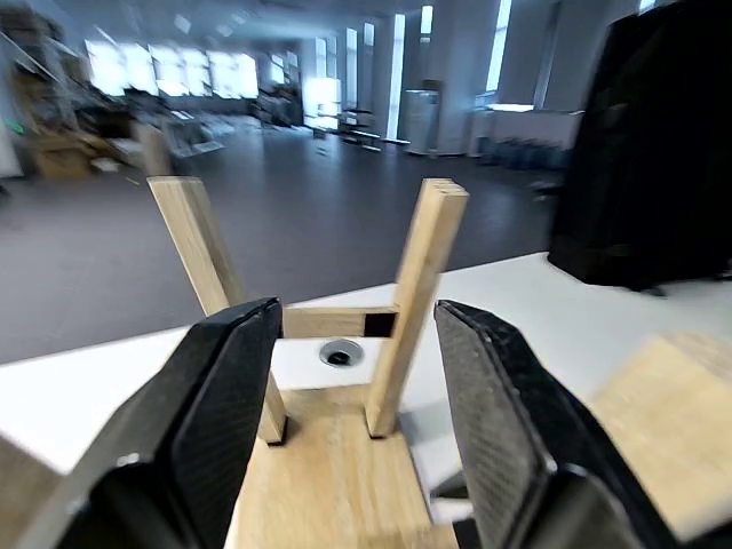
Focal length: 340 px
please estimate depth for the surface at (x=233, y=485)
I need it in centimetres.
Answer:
7.0 cm
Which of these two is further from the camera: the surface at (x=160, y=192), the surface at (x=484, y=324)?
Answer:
The surface at (x=160, y=192)
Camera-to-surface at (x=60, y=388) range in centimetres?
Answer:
38.1 cm
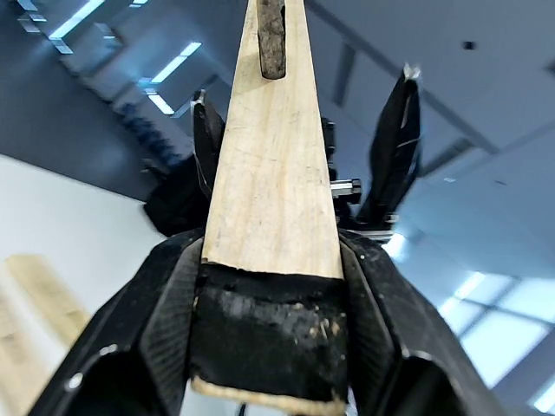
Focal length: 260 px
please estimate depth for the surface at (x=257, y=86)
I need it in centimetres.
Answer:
11.9 cm
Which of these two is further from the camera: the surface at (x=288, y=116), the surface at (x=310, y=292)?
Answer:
The surface at (x=288, y=116)
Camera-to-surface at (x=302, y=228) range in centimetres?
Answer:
8.3 cm
